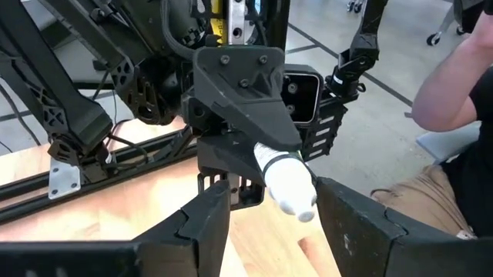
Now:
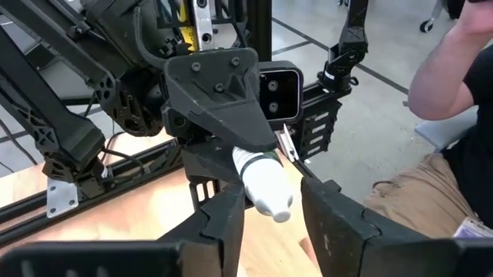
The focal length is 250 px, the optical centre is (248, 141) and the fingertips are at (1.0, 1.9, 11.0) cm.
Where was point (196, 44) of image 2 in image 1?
[226, 37]
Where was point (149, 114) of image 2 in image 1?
[164, 102]
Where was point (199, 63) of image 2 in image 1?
[228, 56]
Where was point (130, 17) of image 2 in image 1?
[158, 3]
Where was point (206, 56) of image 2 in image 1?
[236, 50]
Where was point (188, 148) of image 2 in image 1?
[204, 139]
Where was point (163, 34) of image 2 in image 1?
[188, 23]
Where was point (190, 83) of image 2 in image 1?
[217, 75]
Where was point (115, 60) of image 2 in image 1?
[134, 46]
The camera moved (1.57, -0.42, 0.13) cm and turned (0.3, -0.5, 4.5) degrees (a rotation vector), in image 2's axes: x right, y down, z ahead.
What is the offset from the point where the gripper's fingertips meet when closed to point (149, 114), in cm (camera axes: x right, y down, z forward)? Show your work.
Same point in image 1: (164, 102)
Lens distortion: small
Without the rotation = (164, 102) rotated by (-0.3, 0.5, -4.5) degrees = (164, 110)
Disparity in x = 164 - 149 = 15 px
Pixels from centre = 164 - 248 = -84 px
Depth = (focal length * move right - pixels from centre * move ahead) / disparity = (250 * 1.57 - (-84) * 0.13) / 15 = (392.5 - (-10.92)) / 15 = 403.42 / 15 = 26.9 cm
Right of the camera = (x - centre x) * depth / focal length = (149 - 248) * 26.9 / 250 = -10.7 cm
Down from the camera = (y - centre y) * depth / focal length = (114 - 141) * 26.9 / 250 = -2.9 cm
Offset = (right, down, depth) - fingertips = (-10.7, -2.9, 26.9) - (1.0, 1.9, 11.0) = (-11.7, -4.8, 15.9) cm
Is that point where the fingertips would close? no
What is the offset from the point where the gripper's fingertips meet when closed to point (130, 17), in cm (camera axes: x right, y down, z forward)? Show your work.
Same point in image 1: (158, 3)
Lens distortion: small
Without the rotation = (158, 3) rotated by (-0.3, 0.5, -4.5) degrees = (150, 12)
Disparity in x = 150 - 130 = 20 px
Pixels from centre = 150 - 248 = -98 px
Depth = (focal length * move right - pixels from centre * move ahead) / disparity = (250 * 1.57 - (-98) * 0.13) / 20 = (392.5 - (-12.74)) / 20 = 405.24 / 20 = 20.3 cm
Right of the camera = (x - centre x) * depth / focal length = (130 - 248) * 20.3 / 250 = -9.6 cm
Down from the camera = (y - centre y) * depth / focal length = (17 - 141) * 20.3 / 250 = -10.1 cm
Offset = (right, down, depth) - fingertips = (-9.6, -10.1, 20.3) - (1.0, 1.9, 11.0) = (-10.6, -12.0, 9.3) cm
Is that point where the fingertips would close? no
